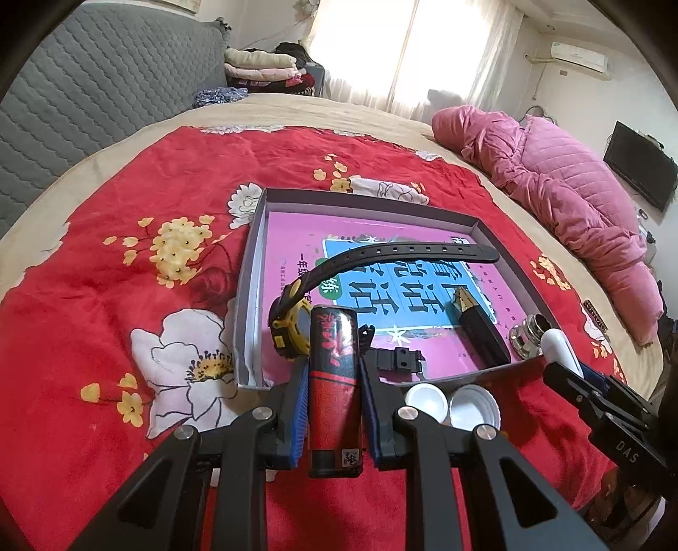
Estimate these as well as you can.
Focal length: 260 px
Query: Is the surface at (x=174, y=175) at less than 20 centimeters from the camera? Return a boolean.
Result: false
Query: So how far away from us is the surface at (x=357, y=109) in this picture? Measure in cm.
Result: 122.0 centimeters
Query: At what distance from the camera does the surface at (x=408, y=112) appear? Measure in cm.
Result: 223.6 centimeters
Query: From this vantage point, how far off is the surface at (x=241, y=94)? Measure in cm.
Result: 102.5 centimeters
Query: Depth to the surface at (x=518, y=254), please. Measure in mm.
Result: 376 millimeters
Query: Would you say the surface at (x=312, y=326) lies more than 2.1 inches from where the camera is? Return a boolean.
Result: true
